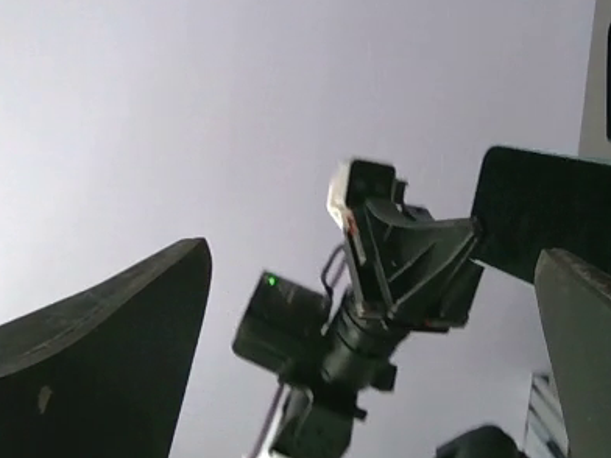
Estimate the true distance between point (141, 332) and point (409, 429).
78.9 cm
Camera distance of point (385, 426)?
84.4 cm
Note to self: check how much farther point (38, 78) is from the camera than point (141, 332).
79.0 cm
Could you check if point (183, 214) is closer to the camera than 130 cm? (Y/N)
Y
Does point (583, 116) sit beyond the 95 cm mark from the camera? (Y/N)
N
What depth does the camera see point (66, 399) at?
9.1 cm
Could you estimate how far point (409, 429) is from the camera?
84.2 cm
